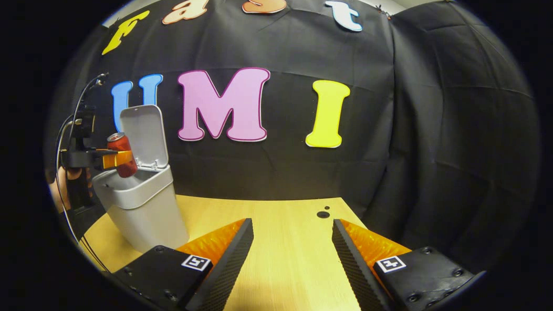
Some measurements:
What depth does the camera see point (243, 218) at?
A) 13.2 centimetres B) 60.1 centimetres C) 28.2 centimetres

B

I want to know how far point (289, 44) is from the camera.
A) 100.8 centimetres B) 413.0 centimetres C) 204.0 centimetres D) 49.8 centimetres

D

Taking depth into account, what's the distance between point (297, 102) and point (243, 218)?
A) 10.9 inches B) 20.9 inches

B

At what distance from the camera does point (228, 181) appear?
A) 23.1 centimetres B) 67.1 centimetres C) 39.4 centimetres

B

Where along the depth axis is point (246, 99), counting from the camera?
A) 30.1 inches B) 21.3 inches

B

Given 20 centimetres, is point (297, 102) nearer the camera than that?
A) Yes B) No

B

